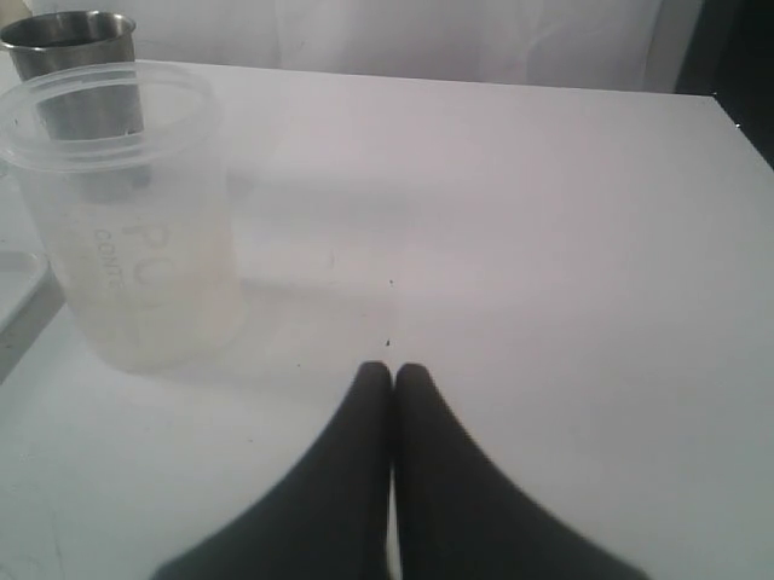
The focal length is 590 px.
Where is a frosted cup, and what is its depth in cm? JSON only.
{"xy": [134, 231], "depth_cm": 26.4}
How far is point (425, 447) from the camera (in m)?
0.085
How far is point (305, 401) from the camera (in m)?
0.309
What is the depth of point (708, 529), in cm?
26.0
